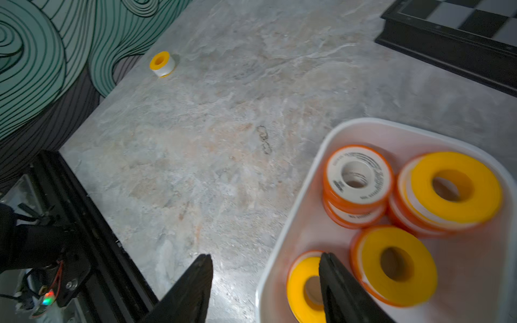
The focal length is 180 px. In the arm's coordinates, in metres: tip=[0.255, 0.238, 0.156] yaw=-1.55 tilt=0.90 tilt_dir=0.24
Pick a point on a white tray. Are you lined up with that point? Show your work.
White tray: at (474, 257)
Where the gripper would land, going straight down: (294, 252)
Error right in the image ≈ 0.182 m
Error up in the image ≈ -0.003 m
Image right, in the arm's axes = (cos(yaw), sin(yaw)) = (cos(-1.55), sin(-1.55)) = (0.021, -1.000)
Image up, in the arm's axes = (-sin(yaw), cos(yaw)) = (1.000, 0.021)
Move = error right × image right + error up × image up = 0.182 × (0.021, -1.000) + (-0.003) × (1.000, 0.021) = (0.001, -0.182) m
Target = tip + move = (0.255, 0.238) + (0.001, -0.182) = (0.256, 0.056) m
Length of the move = √(0.001² + (-0.182)²) = 0.182 m
Lined up (within 0.02 m)? 0.182 ≥ 0.02, so no
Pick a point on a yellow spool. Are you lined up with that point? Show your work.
Yellow spool: at (476, 183)
Where the gripper would land, going straight down: (294, 252)
Error right in the image ≈ 0.165 m
Error up in the image ≈ 0.055 m
Image right, in the arm's axes = (cos(yaw), sin(yaw)) = (cos(-1.55), sin(-1.55)) = (0.021, -1.000)
Image up, in the arm's axes = (-sin(yaw), cos(yaw)) = (1.000, 0.021)
Move = error right × image right + error up × image up = 0.165 × (0.021, -1.000) + 0.055 × (1.000, 0.021) = (0.058, -0.164) m
Target = tip + move = (0.255, 0.238) + (0.058, -0.164) = (0.313, 0.074) m
Length of the move = √(0.058² + (-0.164)²) = 0.174 m
Lined up (within 0.02 m)? 0.174 ≥ 0.02, so no
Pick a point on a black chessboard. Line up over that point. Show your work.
Black chessboard: at (453, 31)
Where the gripper would land, going straight down: (294, 252)
Error right in the image ≈ 0.233 m
Error up in the image ≈ 0.256 m
Image right, in the arm's axes = (cos(yaw), sin(yaw)) = (cos(-1.55), sin(-1.55)) = (0.021, -1.000)
Image up, in the arm's axes = (-sin(yaw), cos(yaw)) = (1.000, 0.021)
Move = error right × image right + error up × image up = 0.233 × (0.021, -1.000) + 0.256 × (1.000, 0.021) = (0.261, -0.228) m
Target = tip + move = (0.255, 0.238) + (0.261, -0.228) = (0.516, 0.010) m
Length of the move = √(0.261² + (-0.228)²) = 0.347 m
Lined up to begin with (within 0.02 m)? 0.347 ≥ 0.02, so no
